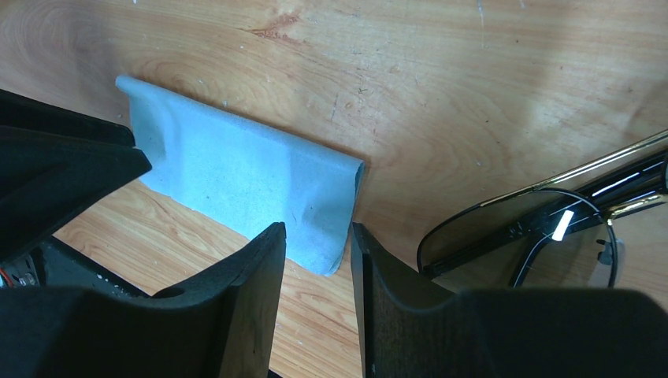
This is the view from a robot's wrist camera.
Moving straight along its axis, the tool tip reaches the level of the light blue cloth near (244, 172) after 3 centimetres.
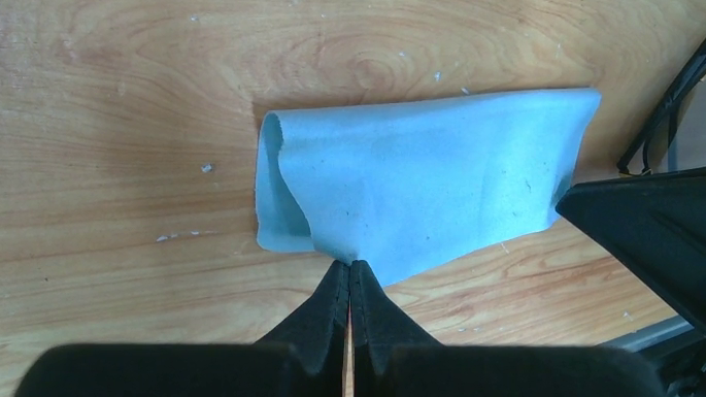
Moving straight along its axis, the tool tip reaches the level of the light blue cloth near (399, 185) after 3 centimetres.
